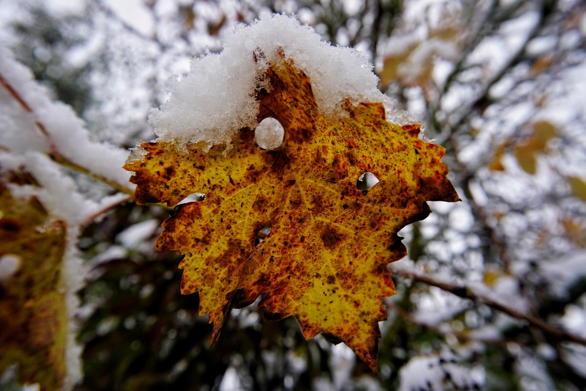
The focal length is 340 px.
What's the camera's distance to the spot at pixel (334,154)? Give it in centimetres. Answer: Roughly 10.7 cm
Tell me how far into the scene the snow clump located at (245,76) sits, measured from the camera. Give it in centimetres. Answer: Roughly 10.2 cm
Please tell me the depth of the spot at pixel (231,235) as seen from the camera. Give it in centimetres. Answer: Roughly 10.6 cm
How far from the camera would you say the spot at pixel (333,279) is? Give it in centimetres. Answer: Roughly 10.8 cm
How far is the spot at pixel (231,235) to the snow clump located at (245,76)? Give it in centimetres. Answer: Roughly 4.8 cm
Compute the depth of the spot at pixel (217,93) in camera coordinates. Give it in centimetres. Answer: Roughly 10.3 cm
